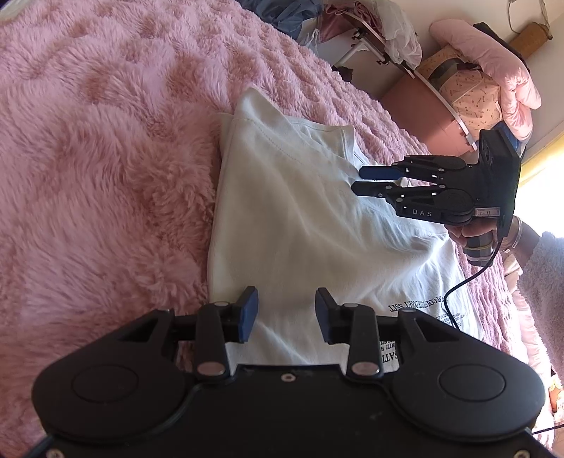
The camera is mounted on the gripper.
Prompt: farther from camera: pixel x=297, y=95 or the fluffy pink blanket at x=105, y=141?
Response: pixel x=297, y=95

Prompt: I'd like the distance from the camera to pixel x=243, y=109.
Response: ~21.9cm

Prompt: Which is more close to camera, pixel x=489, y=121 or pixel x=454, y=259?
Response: pixel x=454, y=259

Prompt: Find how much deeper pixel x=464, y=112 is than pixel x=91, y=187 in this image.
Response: ~100.6cm

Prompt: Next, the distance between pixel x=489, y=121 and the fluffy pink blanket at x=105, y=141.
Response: ~173.9cm

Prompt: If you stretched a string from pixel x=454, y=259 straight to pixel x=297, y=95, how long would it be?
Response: ~42.5cm

